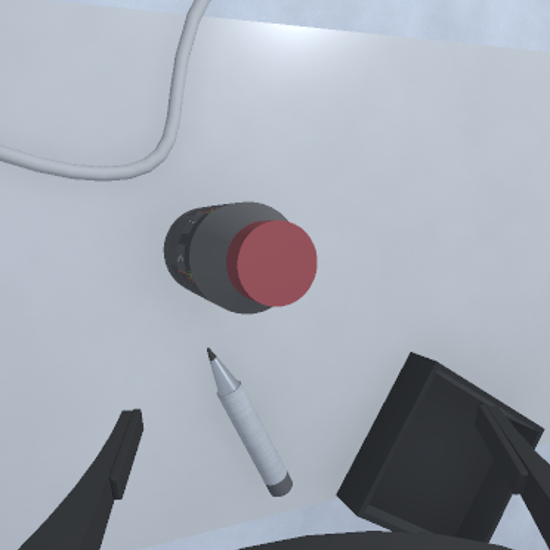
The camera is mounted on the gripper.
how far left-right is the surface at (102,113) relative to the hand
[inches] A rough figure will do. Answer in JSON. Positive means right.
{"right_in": -3}

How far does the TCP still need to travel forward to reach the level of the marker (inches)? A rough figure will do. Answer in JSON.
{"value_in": 5}

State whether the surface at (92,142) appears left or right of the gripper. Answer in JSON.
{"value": "left"}

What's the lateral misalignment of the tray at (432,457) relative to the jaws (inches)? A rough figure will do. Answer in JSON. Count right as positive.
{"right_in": 4}

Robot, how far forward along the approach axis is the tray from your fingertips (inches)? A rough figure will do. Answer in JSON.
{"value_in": 6}

